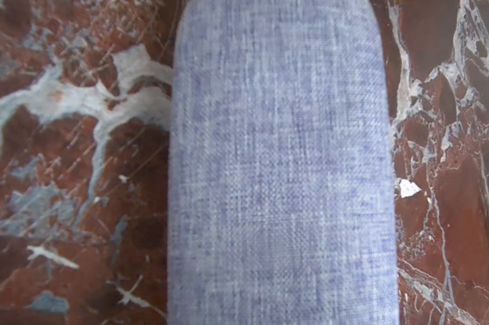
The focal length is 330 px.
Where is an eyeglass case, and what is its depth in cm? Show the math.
Position in the image: (284, 215)
Edge pixels: (168, 229), (394, 229)
Apparent size = 394 - 168 = 226 px
Real size ≈ 5.9 cm
Depth = focal length · real size / apparent size = 330 · 5.9 / 226 = 8.6 cm
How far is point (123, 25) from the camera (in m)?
0.108
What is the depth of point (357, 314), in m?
0.081
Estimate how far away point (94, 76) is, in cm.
10.2
